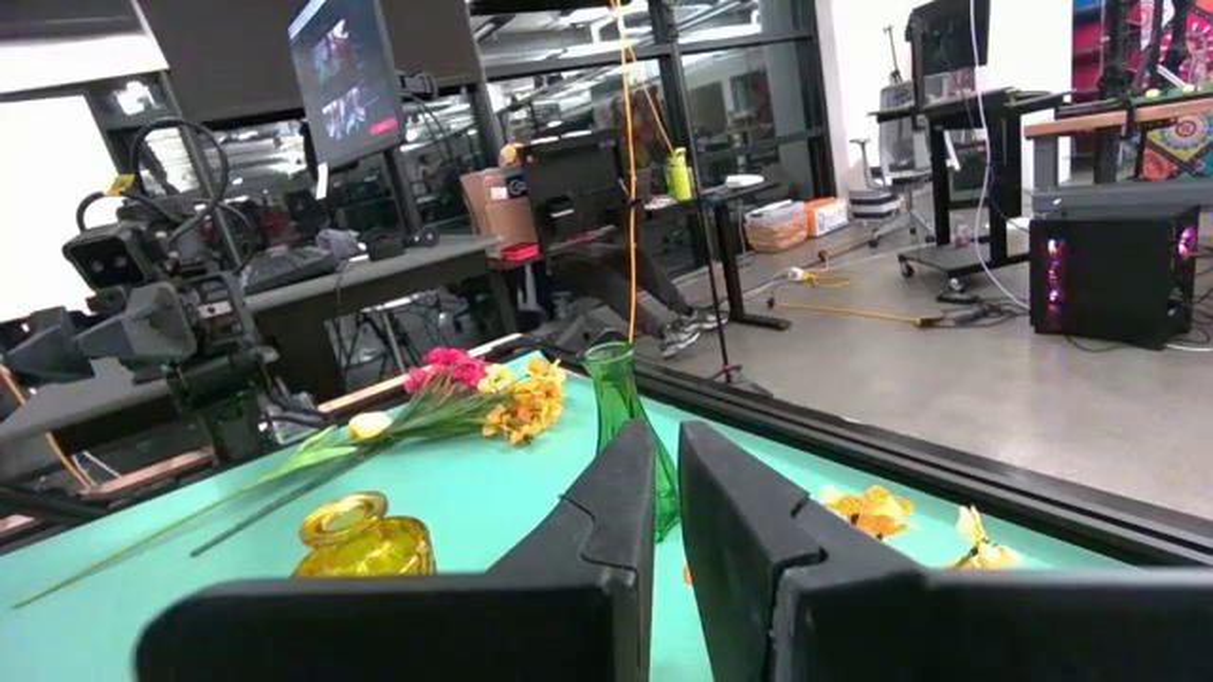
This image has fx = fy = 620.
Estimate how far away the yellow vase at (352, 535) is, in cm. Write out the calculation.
Physical span ≈ 6.2 cm
Edges: (300, 535), (427, 535)
Span in the image = 427 − 300 = 127 px
Depth = focal length × physical span / span in the image = 620 × 6.2 / 127 = 30.3 cm
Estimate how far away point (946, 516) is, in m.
0.366
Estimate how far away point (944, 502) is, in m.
0.377
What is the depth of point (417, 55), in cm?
327.3
